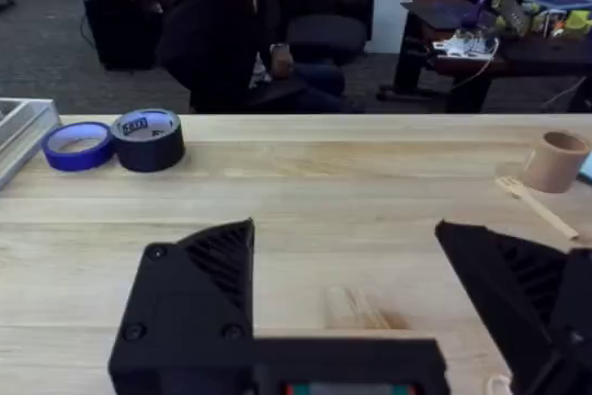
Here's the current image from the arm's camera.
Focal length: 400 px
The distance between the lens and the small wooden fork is 50.4 centimetres.
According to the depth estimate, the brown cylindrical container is 46.5 centimetres from the camera.
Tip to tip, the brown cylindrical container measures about 7.9 centimetres.
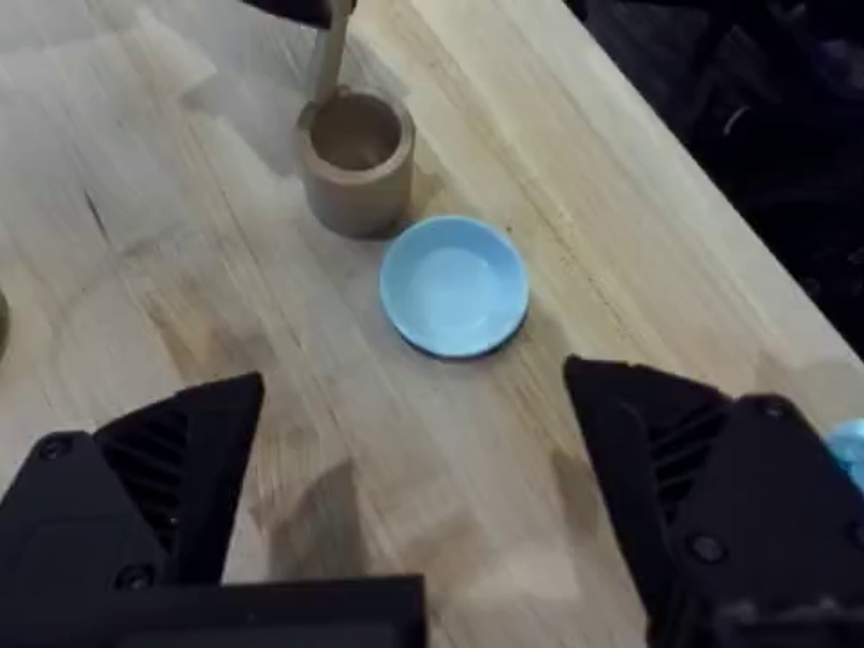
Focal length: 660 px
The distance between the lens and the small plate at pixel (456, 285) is 35.4 centimetres.
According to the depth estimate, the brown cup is 35.1 centimetres from the camera.
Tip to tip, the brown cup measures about 7.4 centimetres.
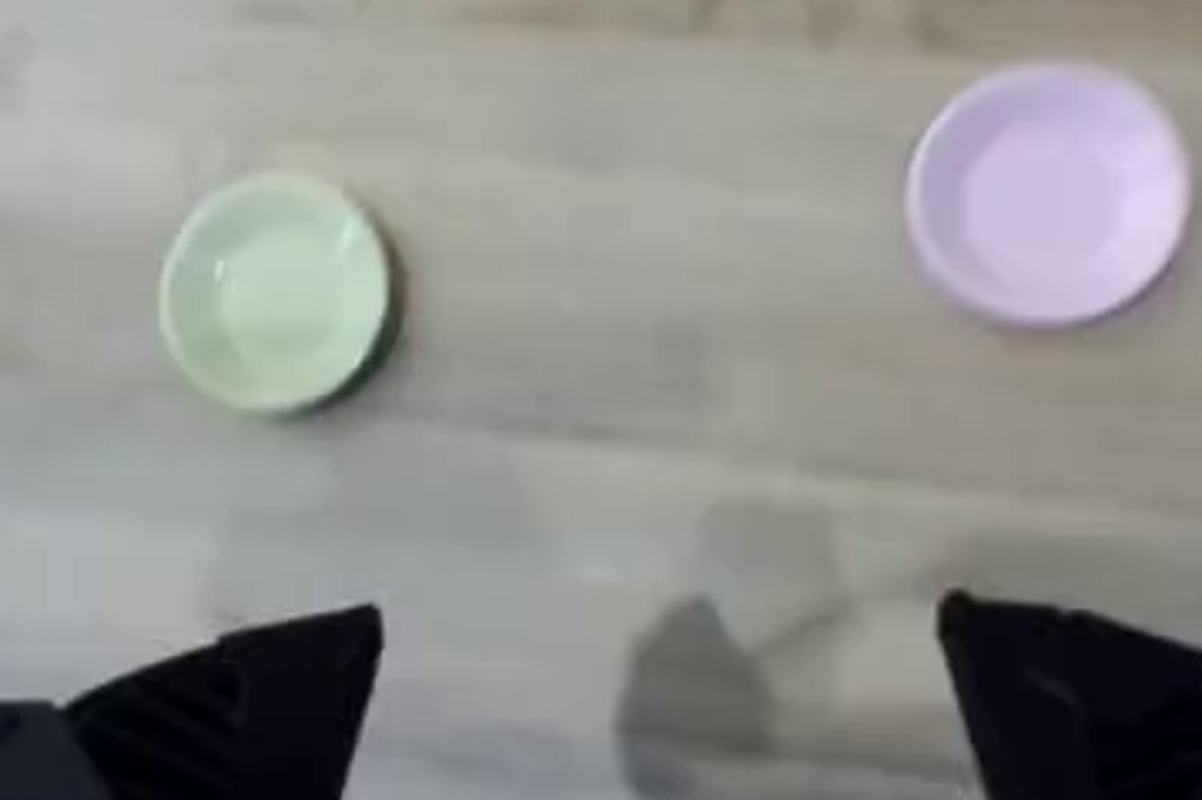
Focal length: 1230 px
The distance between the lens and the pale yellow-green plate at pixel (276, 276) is 40.5 centimetres.
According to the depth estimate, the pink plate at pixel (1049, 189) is 36.4 centimetres from the camera.
